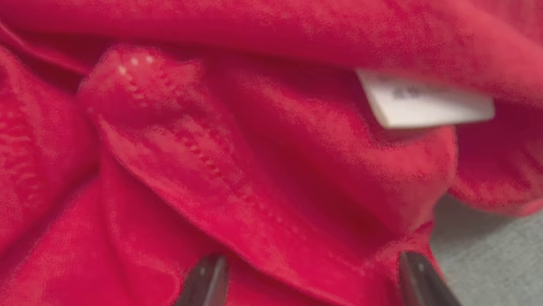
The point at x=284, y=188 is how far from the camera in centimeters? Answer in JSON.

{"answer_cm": 10.5}

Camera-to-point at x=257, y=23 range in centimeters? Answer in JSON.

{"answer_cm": 8.8}

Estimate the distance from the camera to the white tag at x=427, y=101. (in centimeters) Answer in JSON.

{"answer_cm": 9.2}

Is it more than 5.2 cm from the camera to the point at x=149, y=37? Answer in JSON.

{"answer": true}

